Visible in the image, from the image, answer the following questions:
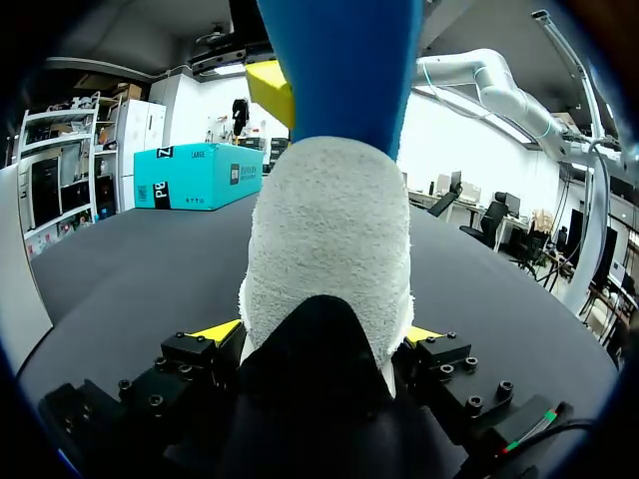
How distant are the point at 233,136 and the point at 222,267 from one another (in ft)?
11.572

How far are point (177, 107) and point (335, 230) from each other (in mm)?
3887

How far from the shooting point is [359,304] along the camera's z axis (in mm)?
68

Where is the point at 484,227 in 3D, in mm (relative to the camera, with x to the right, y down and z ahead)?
(2355, -251, 2275)

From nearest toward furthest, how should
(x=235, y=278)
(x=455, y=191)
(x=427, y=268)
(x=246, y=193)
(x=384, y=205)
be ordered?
(x=384, y=205)
(x=235, y=278)
(x=427, y=268)
(x=246, y=193)
(x=455, y=191)

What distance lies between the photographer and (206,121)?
2.909 meters

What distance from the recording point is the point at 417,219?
0.612 metres

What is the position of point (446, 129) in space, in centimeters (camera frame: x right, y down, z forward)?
(225.9, -202.0, 276.2)

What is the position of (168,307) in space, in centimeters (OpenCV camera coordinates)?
(-12.4, 5.2, 13.7)

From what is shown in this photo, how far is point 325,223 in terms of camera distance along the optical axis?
6.7 cm

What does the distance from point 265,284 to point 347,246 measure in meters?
0.032

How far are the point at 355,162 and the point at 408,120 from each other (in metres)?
3.697

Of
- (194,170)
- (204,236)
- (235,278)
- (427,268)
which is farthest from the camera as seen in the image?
(194,170)

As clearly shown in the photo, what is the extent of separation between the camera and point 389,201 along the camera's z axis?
67mm

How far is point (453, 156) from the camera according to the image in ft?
9.533

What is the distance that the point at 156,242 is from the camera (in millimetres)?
245

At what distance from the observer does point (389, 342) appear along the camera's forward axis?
0.073 meters

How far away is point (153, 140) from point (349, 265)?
357.0cm

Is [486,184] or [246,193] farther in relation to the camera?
[486,184]

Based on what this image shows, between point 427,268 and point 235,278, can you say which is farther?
point 427,268

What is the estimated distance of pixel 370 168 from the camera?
0.213 feet

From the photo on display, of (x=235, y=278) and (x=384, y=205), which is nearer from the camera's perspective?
(x=384, y=205)

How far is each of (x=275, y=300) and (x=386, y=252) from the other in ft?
0.137
